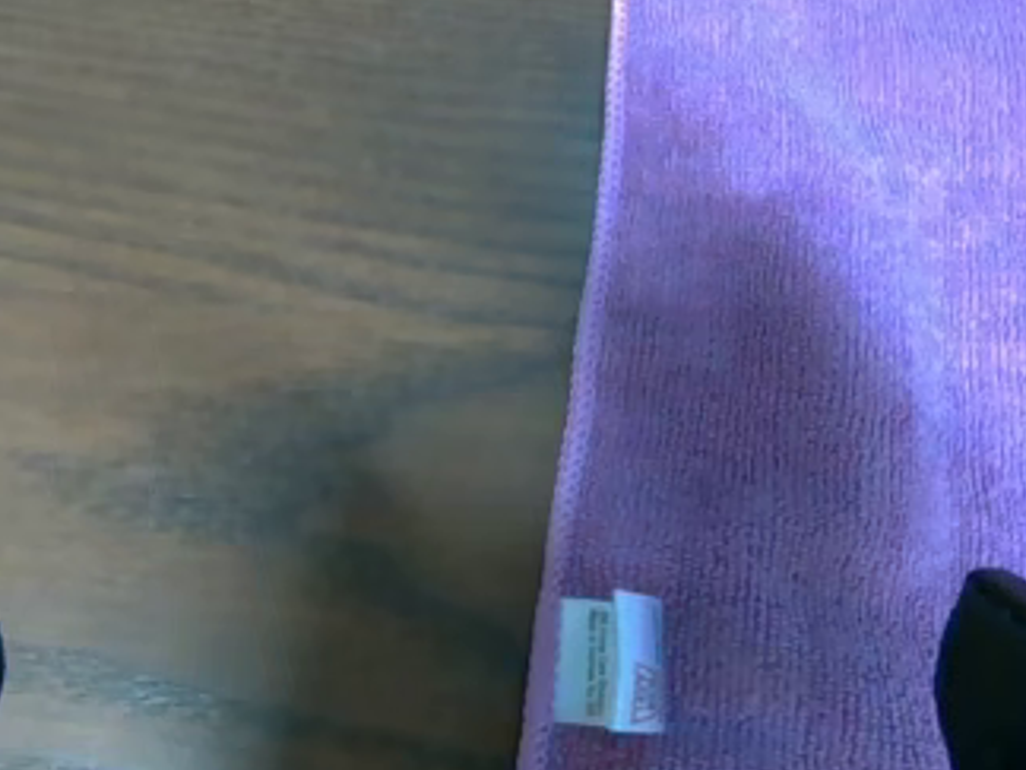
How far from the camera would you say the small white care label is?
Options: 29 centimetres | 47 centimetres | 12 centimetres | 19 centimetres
19 centimetres
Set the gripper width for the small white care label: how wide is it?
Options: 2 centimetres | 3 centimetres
2 centimetres
